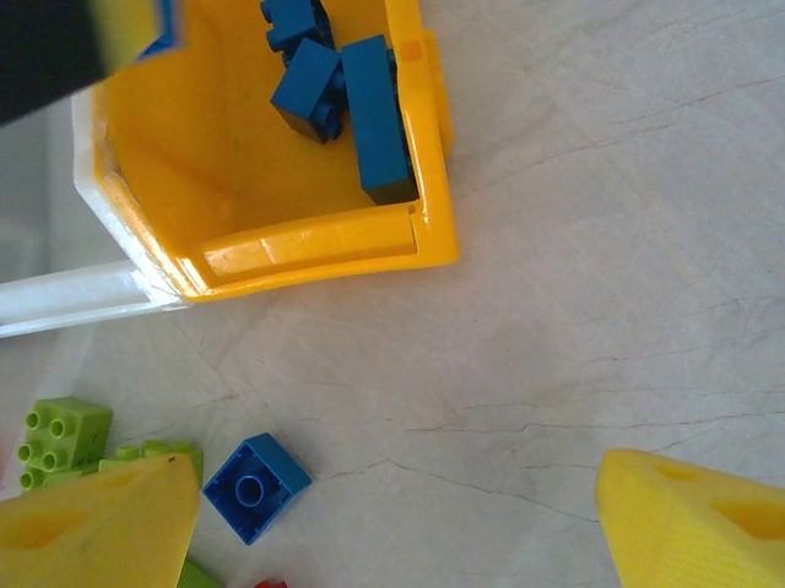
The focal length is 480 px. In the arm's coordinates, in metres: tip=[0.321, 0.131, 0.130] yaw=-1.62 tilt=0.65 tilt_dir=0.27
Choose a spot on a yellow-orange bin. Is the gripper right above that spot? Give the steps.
Yellow-orange bin: at (320, 251)
Where the gripper would land: (458, 419)
Offset right in the image ≈ -0.048 m
Offset up in the image ≈ 0.068 m
Image right, in the arm's axes = (cos(yaw), sin(yaw)) = (cos(-1.62), sin(-1.62)) = (-0.049, -0.999)
Image up, in the arm's axes = (-sin(yaw), cos(yaw)) = (0.999, -0.049)
Move = offset right · image right + offset up · image up = -0.048 · (-0.049, -0.999) + 0.068 · (0.999, -0.049) = (0.070, 0.045) m
Goal = tip + move = (0.321, 0.131) + (0.070, 0.045) = (0.391, 0.176) m
Distance to move = √(0.070² + 0.045²) = 0.083 m
Lined up (within 0.02 m)? 0.083 ≥ 0.02, so no
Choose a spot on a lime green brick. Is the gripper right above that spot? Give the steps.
Lime green brick: at (55, 431)
Where the gripper would land: (458, 419)
Offset right in the image ≈ -0.193 m
Offset up in the image ≈ -0.007 m
Image right, in the arm's axes = (cos(yaw), sin(yaw)) = (cos(-1.62), sin(-1.62)) = (-0.049, -0.999)
Image up, in the arm's axes = (-sin(yaw), cos(yaw)) = (0.999, -0.049)
Move = offset right · image right + offset up · image up = -0.193 · (-0.049, -0.999) + (-0.007) · (0.999, -0.049) = (0.002, 0.193) m
Goal = tip + move = (0.321, 0.131) + (0.002, 0.193) = (0.323, 0.324) m
Distance to move = √(0.002² + 0.193²) = 0.193 m
Lined up (within 0.02 m)? 0.193 ≥ 0.02, so no
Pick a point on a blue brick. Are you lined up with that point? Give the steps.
Blue brick: at (255, 486)
Where the gripper would land: (458, 419)
Offset right in the image ≈ -0.087 m
Offset up in the image ≈ -0.028 m
Image right, in the arm's axes = (cos(yaw), sin(yaw)) = (cos(-1.62), sin(-1.62)) = (-0.049, -0.999)
Image up, in the arm's axes = (-sin(yaw), cos(yaw)) = (0.999, -0.049)
Move = offset right · image right + offset up · image up = -0.087 · (-0.049, -0.999) + (-0.028) · (0.999, -0.049) = (-0.024, 0.088) m
Goal = tip + move = (0.321, 0.131) + (-0.024, 0.088) = (0.297, 0.219) m
Distance to move = √((-0.024)² + 0.088²) = 0.091 m
Lined up (within 0.02 m)? 0.091 ≥ 0.02, so no
